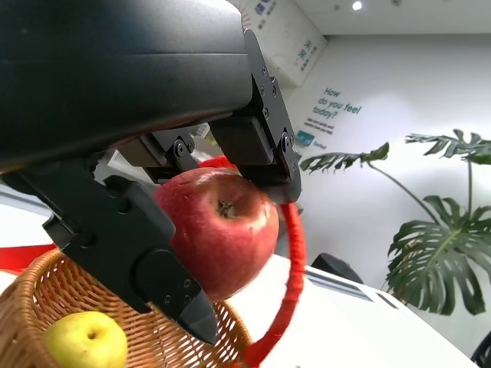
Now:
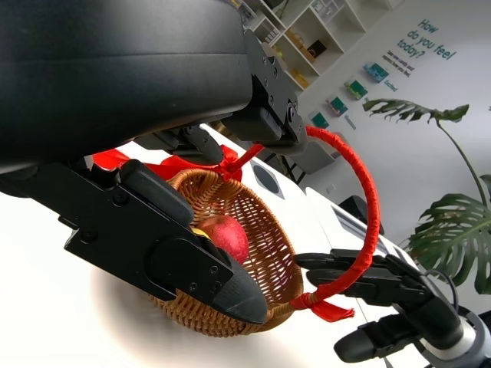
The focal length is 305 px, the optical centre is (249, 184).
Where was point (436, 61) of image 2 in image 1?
[349, 117]
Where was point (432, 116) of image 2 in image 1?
[362, 159]
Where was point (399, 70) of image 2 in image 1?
[322, 131]
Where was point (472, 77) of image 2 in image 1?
[382, 122]
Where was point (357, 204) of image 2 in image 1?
[328, 261]
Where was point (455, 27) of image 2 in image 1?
[353, 88]
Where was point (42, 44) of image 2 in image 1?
on the gripper
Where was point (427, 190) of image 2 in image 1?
[386, 228]
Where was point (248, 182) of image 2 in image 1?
hidden
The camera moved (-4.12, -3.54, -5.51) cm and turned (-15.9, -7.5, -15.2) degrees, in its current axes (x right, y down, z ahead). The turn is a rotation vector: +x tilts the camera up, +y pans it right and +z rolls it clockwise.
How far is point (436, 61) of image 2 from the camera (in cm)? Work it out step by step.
Match in image 1: (349, 117)
Lens distortion: small
Corrected for the turn = (349, 117) rotated by (15.9, 7.5, 15.2) degrees = (437, 54)
Disparity in y = 54 - 61 = -7 px, too small to triangulate
Depth ≈ 293.6 cm
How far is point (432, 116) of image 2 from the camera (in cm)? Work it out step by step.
Match in image 1: (362, 159)
Lens distortion: small
Corrected for the turn = (362, 159) rotated by (15.9, 7.5, 15.2) degrees = (432, 107)
Disparity in y = 107 - 116 = -9 px, too small to triangulate
Depth ≈ 185.4 cm
